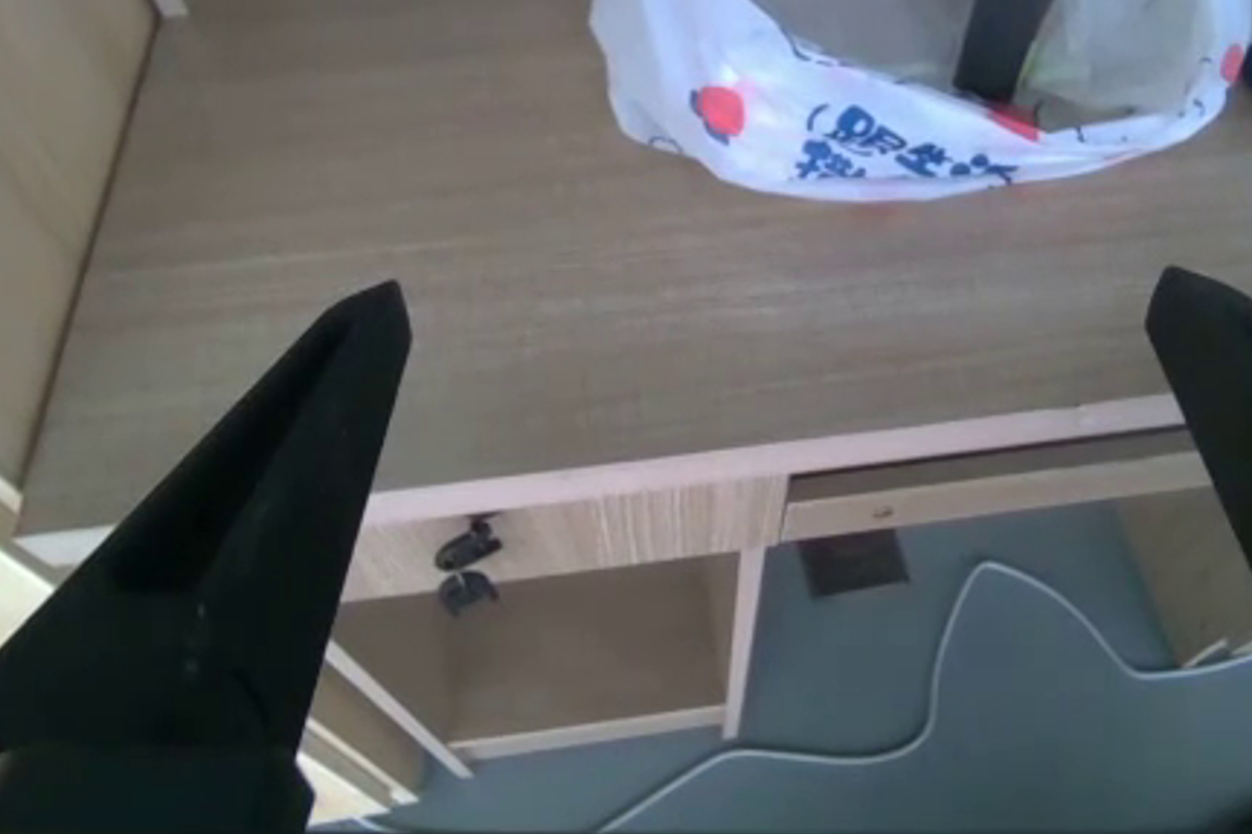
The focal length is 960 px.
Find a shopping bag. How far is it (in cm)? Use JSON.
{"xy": [745, 71], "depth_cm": 40.1}
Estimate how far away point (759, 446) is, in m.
0.395
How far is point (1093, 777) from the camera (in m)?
0.976
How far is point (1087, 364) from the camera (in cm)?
41.9
